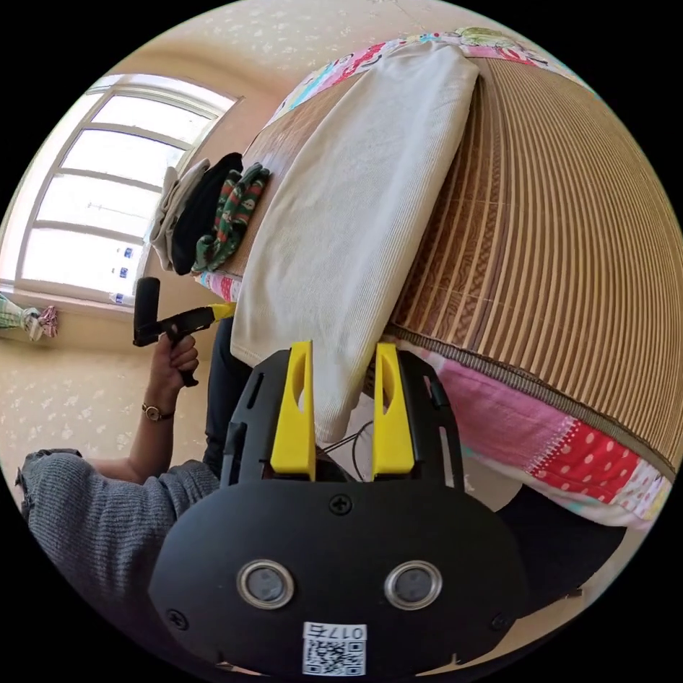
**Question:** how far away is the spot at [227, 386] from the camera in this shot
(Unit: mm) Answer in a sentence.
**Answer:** The distance between the lens and the spot at [227, 386] is 368mm.

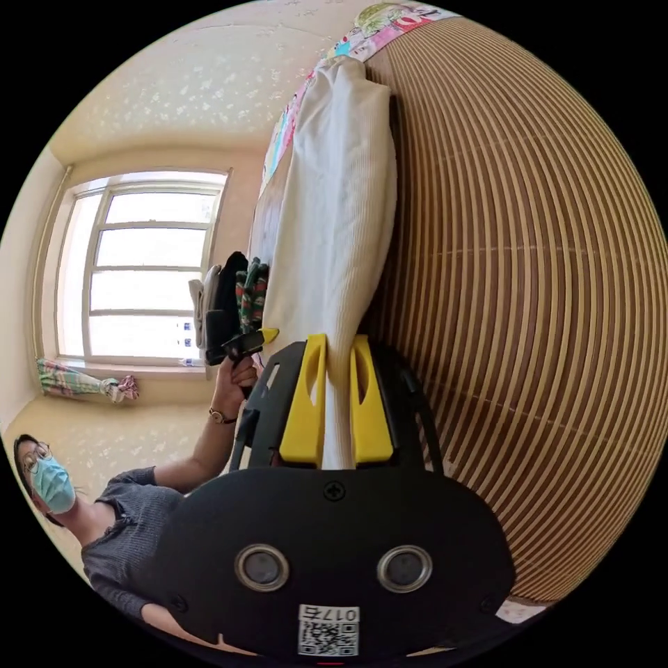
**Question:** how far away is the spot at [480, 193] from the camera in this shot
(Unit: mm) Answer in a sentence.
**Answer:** The distance between the lens and the spot at [480, 193] is 69mm.

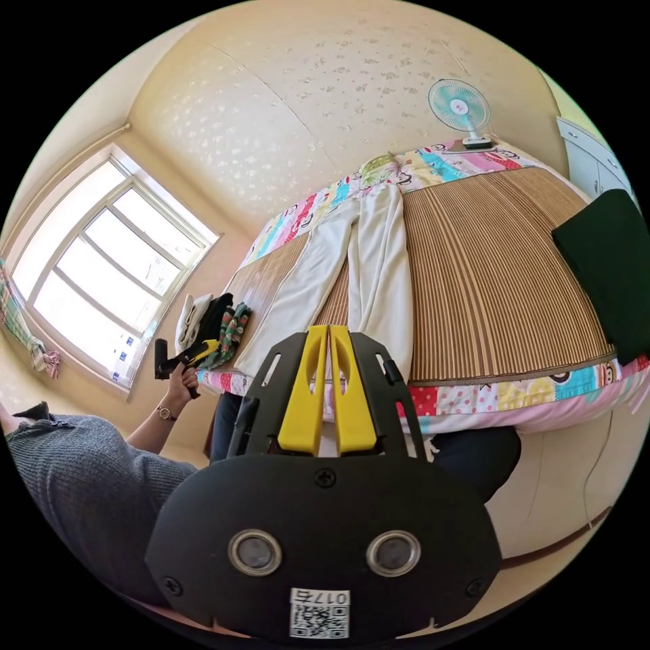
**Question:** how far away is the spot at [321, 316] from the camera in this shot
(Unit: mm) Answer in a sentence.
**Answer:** The distance between the lens and the spot at [321, 316] is 543mm.

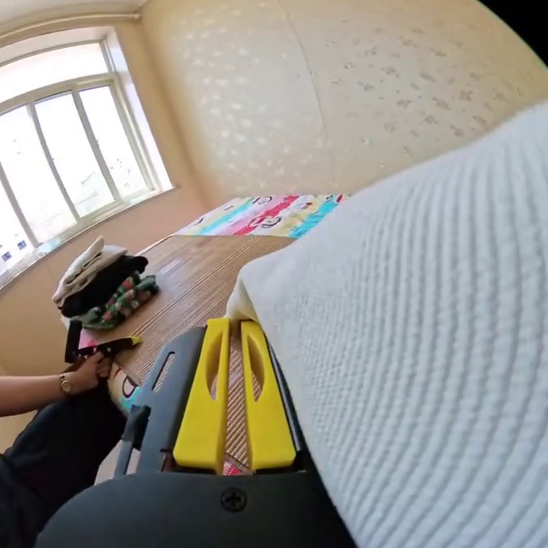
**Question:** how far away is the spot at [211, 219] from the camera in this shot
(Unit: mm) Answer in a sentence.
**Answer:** The distance between the lens and the spot at [211, 219] is 1637mm.

